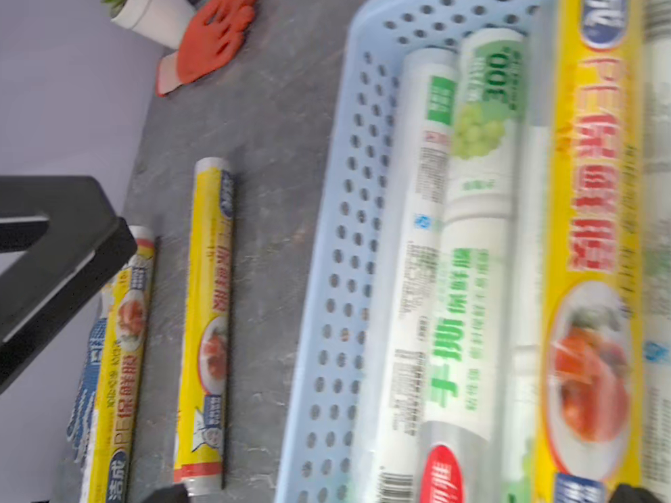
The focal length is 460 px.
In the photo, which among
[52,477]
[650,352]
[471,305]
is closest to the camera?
[650,352]

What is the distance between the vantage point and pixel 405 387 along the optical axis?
0.260m

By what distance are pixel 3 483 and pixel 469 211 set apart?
0.704 metres

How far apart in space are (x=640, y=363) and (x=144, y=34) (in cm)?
73.1

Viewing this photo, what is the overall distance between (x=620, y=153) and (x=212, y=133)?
49.6 centimetres

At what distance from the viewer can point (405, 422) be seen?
0.256 metres

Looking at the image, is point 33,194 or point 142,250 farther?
point 142,250

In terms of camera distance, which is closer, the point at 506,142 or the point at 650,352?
the point at 650,352

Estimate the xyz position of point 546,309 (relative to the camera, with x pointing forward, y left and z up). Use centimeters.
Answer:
(17.9, -8.8, -2.3)

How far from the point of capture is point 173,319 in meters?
0.539

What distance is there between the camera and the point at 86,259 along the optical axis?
0.134 m

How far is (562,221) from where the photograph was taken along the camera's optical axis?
0.592ft

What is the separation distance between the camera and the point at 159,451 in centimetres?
49.5

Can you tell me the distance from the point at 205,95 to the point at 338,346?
452 mm

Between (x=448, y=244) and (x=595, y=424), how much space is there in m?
0.124

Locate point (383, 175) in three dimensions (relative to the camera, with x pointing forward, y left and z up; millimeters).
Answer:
(322, -36, 50)

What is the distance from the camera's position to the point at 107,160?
2.349 feet

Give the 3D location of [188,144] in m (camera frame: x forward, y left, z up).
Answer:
(0.620, 0.184, 0.129)

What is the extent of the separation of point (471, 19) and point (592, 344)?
211 mm

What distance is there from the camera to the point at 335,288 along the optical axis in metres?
0.286

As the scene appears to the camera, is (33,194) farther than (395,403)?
No

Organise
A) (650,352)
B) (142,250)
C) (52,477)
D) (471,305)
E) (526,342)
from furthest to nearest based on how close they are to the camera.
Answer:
(52,477) > (142,250) > (471,305) > (526,342) > (650,352)

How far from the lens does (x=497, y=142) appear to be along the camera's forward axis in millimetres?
256
